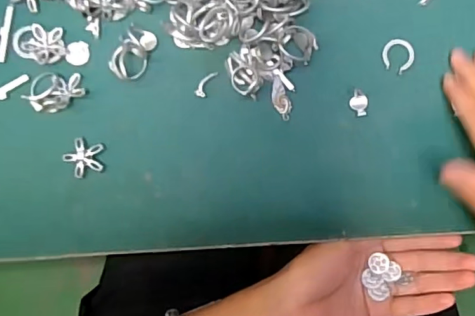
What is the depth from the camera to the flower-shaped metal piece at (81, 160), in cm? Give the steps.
Edges: (63, 161), (102, 162)
Physical size across the view ~ 2.5 cm
Apparent size = sqrt((102 - 63)**2 + (162 - 161)**2) = 39 px
Focal length ~ 500 px
Depth = focal length * physical size / apparent size = 500 * 2.5 / 39 = 32.1 cm
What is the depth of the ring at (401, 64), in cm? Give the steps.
Edges: (398, 38), (398, 74)
Physical size across the view ~ 2.5 cm
Apparent size = 74 - 38 = 36 px
Depth = focal length * physical size / apparent size = 500 * 2.5 / 36 = 34.7 cm
